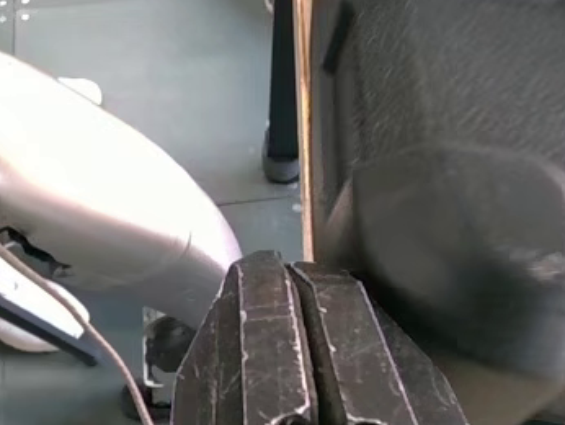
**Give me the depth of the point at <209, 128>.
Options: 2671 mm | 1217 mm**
1217 mm

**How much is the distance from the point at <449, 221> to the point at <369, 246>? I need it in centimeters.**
1.3 cm

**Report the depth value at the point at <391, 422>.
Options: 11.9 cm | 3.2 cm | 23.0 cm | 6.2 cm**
6.2 cm

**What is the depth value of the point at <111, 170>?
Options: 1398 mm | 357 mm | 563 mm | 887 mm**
357 mm

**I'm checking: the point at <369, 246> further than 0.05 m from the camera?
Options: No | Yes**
Yes

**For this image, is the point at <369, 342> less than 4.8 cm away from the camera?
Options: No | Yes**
No

